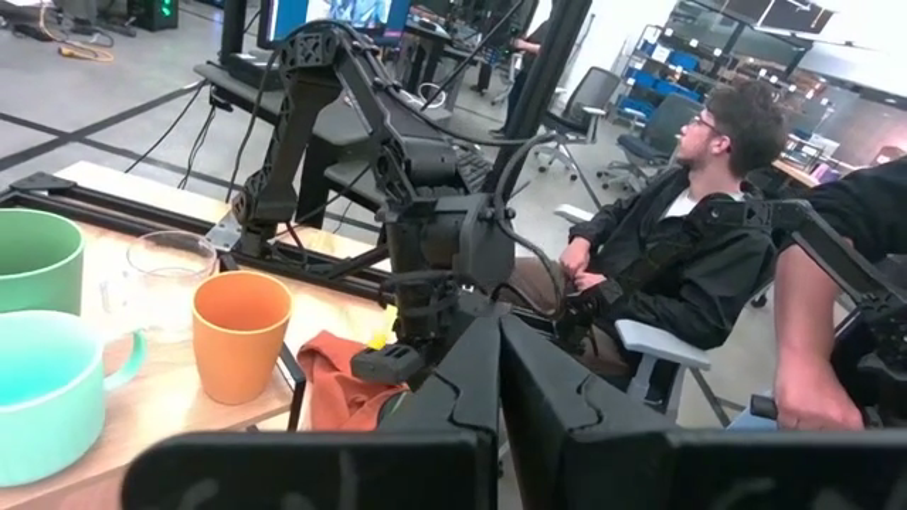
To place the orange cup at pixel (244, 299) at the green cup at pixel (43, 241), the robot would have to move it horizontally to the left in the image.
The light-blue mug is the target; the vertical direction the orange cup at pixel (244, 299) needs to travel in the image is down.
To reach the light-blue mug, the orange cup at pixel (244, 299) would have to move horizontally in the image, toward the left.
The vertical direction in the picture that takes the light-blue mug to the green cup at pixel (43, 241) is up.
